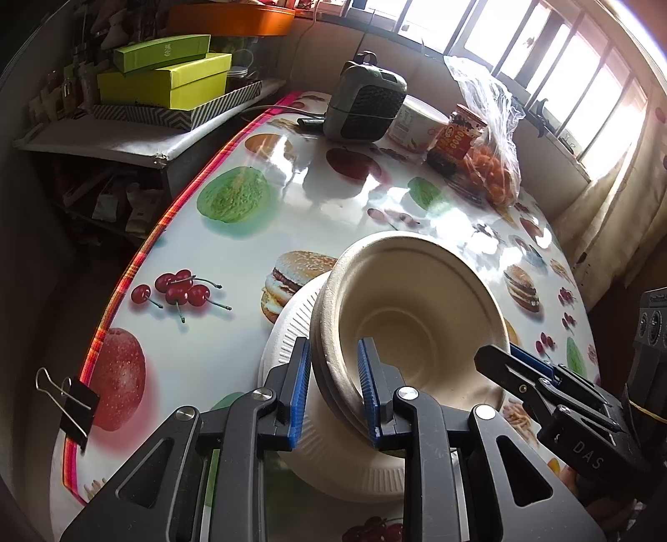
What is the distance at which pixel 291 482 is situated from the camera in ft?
0.419

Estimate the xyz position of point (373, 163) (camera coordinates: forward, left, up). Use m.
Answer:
(0.354, -0.063, 0.175)

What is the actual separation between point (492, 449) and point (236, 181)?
295 millimetres

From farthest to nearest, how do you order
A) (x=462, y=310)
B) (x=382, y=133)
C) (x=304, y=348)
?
(x=382, y=133), (x=462, y=310), (x=304, y=348)

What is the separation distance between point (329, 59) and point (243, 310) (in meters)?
0.662

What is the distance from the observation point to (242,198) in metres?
0.242

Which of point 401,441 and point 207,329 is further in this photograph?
point 207,329

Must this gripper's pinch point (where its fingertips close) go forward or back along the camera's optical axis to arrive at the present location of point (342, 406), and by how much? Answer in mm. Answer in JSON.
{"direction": "back", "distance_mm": 33}

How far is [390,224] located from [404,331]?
0.148 metres

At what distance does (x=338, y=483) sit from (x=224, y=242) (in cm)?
20.3

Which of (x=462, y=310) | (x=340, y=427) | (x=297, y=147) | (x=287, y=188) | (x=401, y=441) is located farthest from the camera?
(x=297, y=147)

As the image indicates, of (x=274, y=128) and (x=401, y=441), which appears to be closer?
(x=401, y=441)

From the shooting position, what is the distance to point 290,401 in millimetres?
76

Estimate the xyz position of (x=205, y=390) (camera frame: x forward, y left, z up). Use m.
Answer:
(0.146, 0.085, -0.074)

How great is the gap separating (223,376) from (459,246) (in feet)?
0.997

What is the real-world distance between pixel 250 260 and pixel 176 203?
10.9 centimetres

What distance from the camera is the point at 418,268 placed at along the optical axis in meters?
0.168

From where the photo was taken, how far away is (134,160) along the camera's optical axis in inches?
9.97

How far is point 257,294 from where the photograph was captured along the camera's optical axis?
0.195 m

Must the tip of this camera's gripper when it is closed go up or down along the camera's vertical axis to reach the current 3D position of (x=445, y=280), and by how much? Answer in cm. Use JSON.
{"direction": "up", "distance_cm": 3.5}

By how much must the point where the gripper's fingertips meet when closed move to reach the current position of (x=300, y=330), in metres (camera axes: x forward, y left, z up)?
(0.031, 0.020, 0.002)

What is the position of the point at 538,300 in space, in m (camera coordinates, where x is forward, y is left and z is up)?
(0.310, -0.330, -0.032)

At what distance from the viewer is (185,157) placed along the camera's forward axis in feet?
1.088

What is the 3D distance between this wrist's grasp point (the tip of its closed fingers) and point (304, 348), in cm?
2.4

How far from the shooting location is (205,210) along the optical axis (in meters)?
0.221

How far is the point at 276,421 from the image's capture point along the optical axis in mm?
71

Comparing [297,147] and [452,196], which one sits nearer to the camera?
[297,147]
